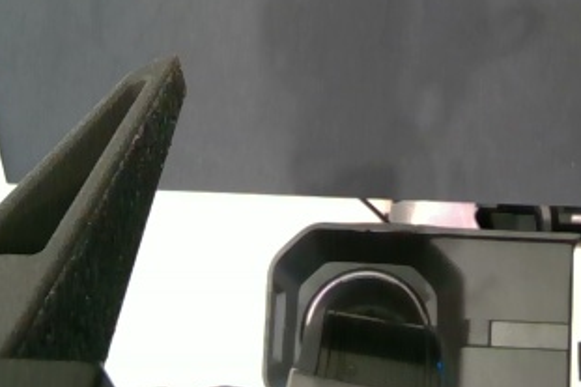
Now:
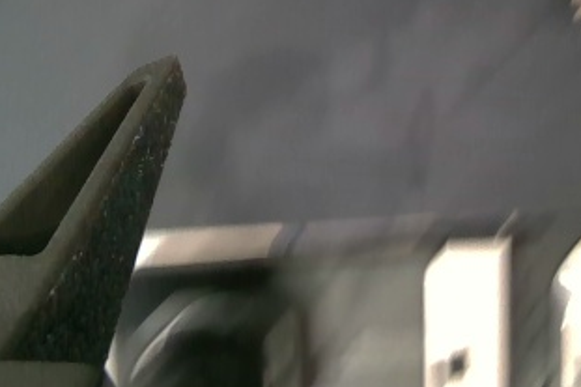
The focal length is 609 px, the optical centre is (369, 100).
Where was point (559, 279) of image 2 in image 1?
out of view
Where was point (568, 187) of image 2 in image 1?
out of view
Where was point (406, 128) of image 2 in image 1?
[562, 99]
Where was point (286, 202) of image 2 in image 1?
[454, 166]
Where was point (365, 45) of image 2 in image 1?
[530, 22]
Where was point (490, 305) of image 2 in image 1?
out of view
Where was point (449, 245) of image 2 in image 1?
out of view
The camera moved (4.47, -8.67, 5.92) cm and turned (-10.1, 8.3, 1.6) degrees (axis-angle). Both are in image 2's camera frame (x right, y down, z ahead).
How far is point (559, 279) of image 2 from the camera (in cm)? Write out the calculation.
In image 1: out of view, so can't triangulate
Depth: about 46.4 cm
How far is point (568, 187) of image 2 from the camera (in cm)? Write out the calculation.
In image 1: out of view, so can't triangulate
Depth: about 36.9 cm
